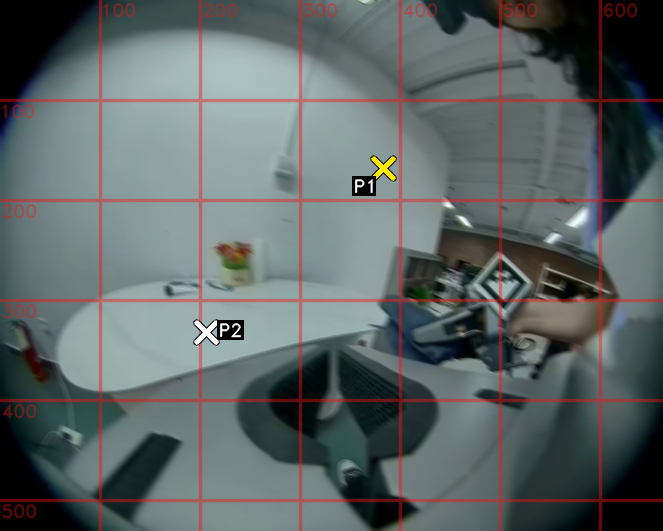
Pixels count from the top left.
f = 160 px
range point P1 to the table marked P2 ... 1.35m
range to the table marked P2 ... 0.33m
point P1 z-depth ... 1.02m
